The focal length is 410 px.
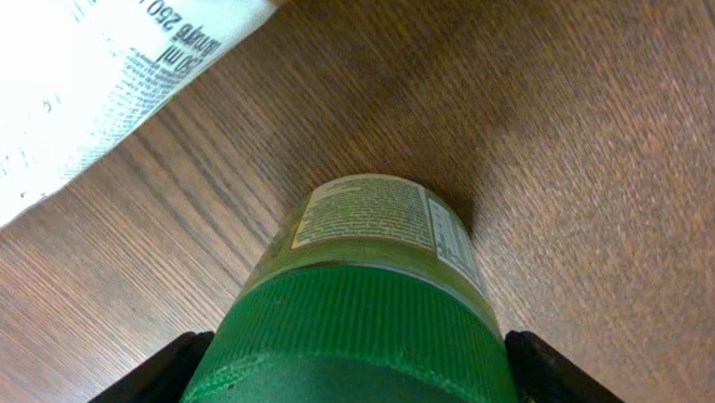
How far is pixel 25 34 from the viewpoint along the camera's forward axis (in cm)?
9.1

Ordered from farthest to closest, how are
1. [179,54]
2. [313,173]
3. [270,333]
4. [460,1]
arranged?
[313,173], [460,1], [179,54], [270,333]

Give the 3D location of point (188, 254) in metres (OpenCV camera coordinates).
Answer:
(-0.065, 0.021, 0.155)

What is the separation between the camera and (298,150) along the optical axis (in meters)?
0.135

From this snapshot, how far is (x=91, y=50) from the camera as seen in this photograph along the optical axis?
0.281ft

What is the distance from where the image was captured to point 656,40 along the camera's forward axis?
11.3 cm

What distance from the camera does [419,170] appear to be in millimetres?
133

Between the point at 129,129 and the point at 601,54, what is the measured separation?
0.427 ft

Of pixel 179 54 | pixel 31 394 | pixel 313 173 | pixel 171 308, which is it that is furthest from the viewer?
pixel 31 394

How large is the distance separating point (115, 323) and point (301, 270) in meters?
0.138

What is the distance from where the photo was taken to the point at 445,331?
0.227 feet

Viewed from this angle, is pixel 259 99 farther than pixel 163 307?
No

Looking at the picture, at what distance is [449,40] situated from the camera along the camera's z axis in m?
0.118

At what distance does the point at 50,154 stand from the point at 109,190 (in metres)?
0.049

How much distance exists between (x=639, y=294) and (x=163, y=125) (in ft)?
0.574

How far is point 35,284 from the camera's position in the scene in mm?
169

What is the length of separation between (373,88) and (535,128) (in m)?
0.051

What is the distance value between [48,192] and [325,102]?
8.3 centimetres

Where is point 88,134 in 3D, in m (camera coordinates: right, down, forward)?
(-0.066, -0.016, 0.098)

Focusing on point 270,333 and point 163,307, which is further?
point 163,307

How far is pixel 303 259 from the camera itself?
0.277ft

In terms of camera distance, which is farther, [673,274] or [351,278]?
[673,274]

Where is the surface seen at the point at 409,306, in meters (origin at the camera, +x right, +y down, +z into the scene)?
(0.009, 0.018, 0.071)
